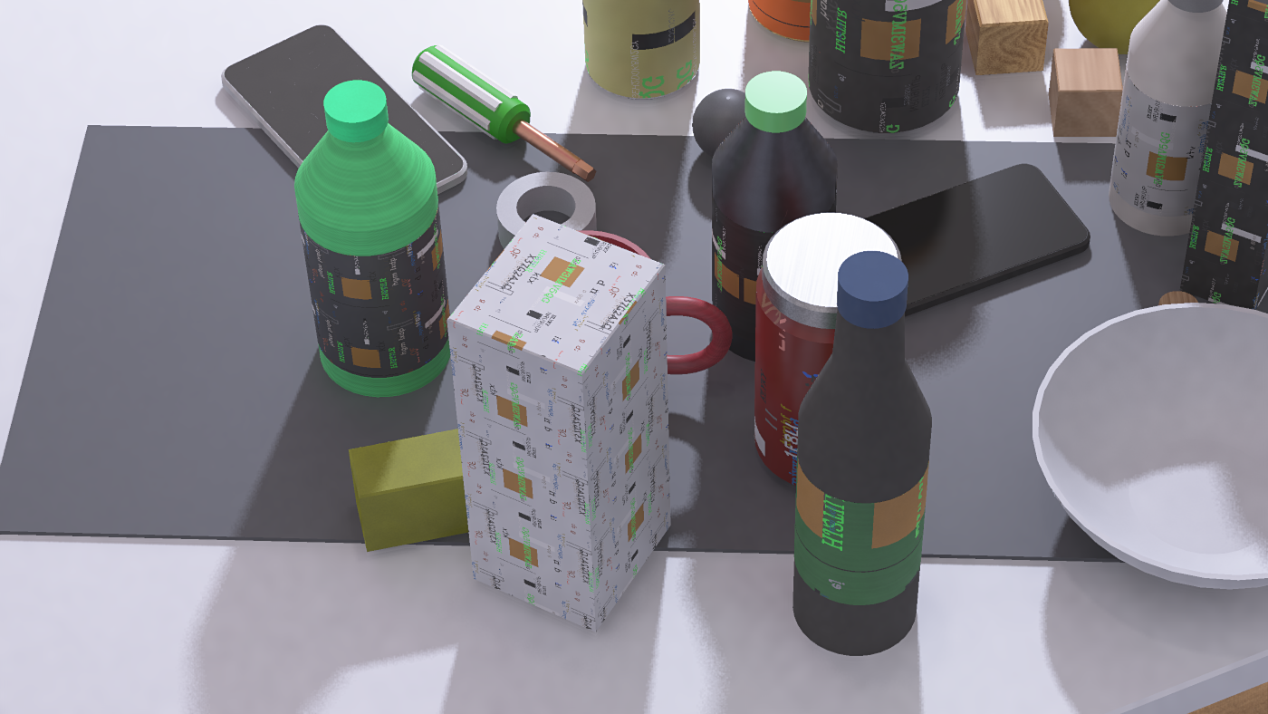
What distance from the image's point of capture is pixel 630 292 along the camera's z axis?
128.5 centimetres

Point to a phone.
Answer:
(981, 234)

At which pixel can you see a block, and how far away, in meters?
(1085,92), 1.594 meters

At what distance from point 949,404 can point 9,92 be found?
0.578 meters

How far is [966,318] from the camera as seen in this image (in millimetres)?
1525

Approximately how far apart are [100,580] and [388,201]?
9.24 inches

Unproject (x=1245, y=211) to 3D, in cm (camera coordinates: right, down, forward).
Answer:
(31.1, -7.4, 147.2)

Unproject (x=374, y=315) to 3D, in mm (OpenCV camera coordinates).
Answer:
(-130, -21, 1451)

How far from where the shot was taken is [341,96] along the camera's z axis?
1.393 m

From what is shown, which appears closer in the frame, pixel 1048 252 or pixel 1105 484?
pixel 1105 484

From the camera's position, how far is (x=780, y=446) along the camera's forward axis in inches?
56.27

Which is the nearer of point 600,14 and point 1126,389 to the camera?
point 1126,389

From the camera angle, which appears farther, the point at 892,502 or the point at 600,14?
the point at 600,14

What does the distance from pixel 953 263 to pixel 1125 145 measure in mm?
110

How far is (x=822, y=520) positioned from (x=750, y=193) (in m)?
0.190

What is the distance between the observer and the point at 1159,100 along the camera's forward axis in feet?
4.903

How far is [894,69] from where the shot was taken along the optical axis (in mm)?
1577

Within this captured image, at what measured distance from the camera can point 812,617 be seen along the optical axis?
1.375m

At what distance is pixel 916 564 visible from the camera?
135.5 cm
